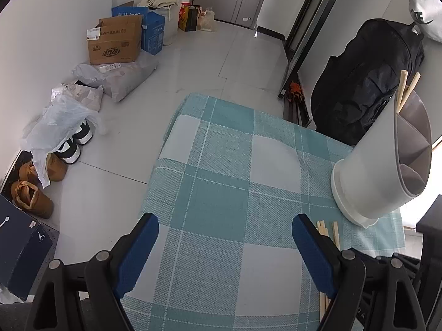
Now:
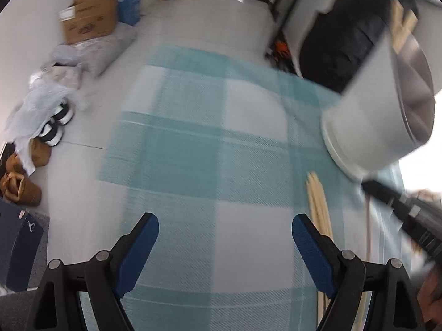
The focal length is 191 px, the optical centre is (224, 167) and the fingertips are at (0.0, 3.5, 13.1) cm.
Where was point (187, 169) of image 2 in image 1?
[218, 215]
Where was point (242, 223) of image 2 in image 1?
[262, 261]
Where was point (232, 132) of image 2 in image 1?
[256, 184]
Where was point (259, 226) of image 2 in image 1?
[275, 263]
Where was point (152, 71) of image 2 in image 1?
[187, 121]
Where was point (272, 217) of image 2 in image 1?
[286, 257]
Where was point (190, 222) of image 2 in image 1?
[220, 259]
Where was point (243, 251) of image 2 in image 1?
[262, 284]
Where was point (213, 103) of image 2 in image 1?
[241, 156]
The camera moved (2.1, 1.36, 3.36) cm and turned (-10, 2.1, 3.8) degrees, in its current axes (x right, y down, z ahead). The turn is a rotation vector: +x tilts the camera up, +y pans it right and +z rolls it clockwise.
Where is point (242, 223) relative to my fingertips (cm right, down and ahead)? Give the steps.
In image 1: (262, 261)
Lens distortion: too large to triangulate
Depth by eye ≈ 14.9 cm
Right of the camera ≈ 1.5 cm
Down from the camera ≈ 4.6 cm
Offset = (right, down, depth) - fingertips = (1.5, 4.6, 14.9) - (0.0, 3.5, 13.1) = (1.5, 1.1, 1.8) cm
Between the fingers? maybe
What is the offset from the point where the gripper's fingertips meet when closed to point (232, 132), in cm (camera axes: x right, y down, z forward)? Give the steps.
In image 1: (256, 184)
Lens distortion: small
Corrected for the turn = (256, 184) rotated by (10, -2.1, -3.8) degrees = (249, 149)
Disparity in x = 249 - 232 = 17 px
Pixels from centre = 249 - 224 = 25 px
Depth = (focal length * move right - pixels from centre * move ahead) / disparity = (191 * 2.1 - 25 * 3.36) / 17 = (401.1 - 84) / 17 = 317.1 / 17 = 18.7 cm
Right of the camera = (x - centre x) * depth / focal length = (232 - 224) * 18.7 / 191 = 0.8 cm
Down from the camera = (y - centre y) * depth / focal length = (132 - 167) * 18.7 / 191 = -3.4 cm
Offset = (right, down, depth) - fingertips = (0.8, -3.4, 18.7) - (0.0, 3.5, 13.1) = (0.8, -6.9, 5.6) cm
Between the fingers? no
